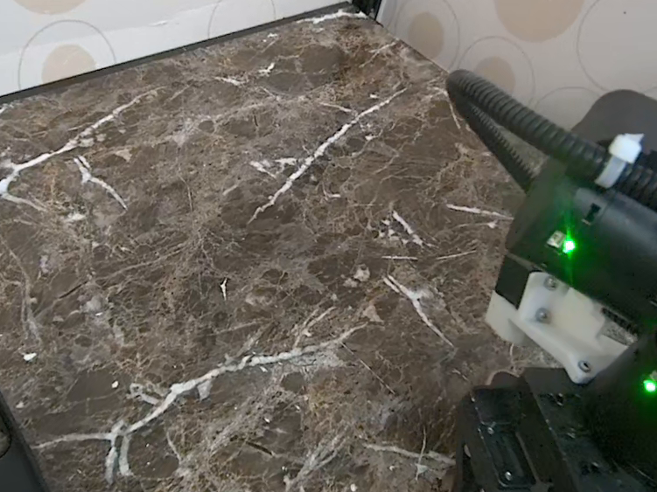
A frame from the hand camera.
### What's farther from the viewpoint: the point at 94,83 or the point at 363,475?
the point at 94,83

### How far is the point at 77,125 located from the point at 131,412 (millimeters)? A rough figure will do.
around 266 millimeters

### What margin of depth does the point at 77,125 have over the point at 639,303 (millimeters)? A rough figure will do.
around 270 millimeters

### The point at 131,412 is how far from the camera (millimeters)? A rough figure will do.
around 347 millimeters

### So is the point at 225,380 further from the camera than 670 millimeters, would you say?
no

